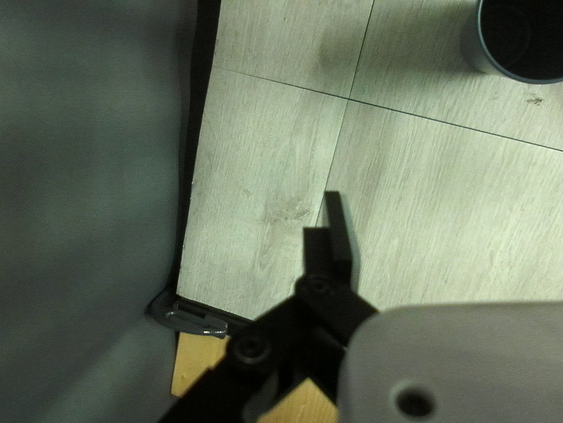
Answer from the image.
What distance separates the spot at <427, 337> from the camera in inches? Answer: The spot at <427, 337> is at a depth of 2.9 inches.
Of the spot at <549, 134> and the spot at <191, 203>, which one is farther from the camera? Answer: Given the spot at <191, 203> and the spot at <549, 134>, the farther one from the lens is the spot at <191, 203>.
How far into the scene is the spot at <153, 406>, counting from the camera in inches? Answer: Measured from the camera, the spot at <153, 406> is 22.6 inches away.
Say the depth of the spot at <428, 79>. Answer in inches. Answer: The spot at <428, 79> is at a depth of 16.4 inches.
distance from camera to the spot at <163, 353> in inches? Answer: The spot at <163, 353> appears at a camera distance of 22.4 inches.
